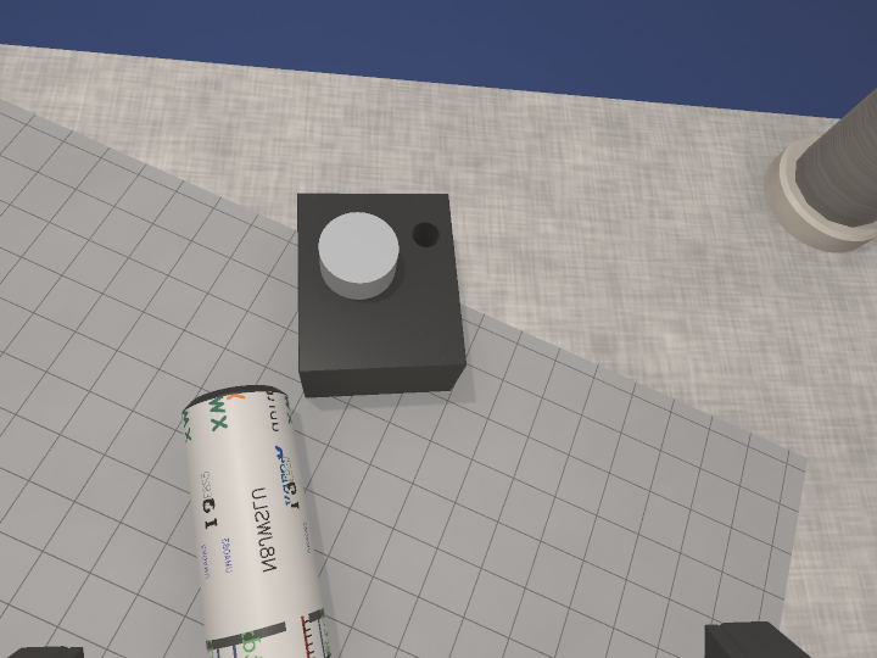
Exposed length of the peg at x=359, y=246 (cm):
2
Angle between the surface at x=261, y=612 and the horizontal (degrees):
4
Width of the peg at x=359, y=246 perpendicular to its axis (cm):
4
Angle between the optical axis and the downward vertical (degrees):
22
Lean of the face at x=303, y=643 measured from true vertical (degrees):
50
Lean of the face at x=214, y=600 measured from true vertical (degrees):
48
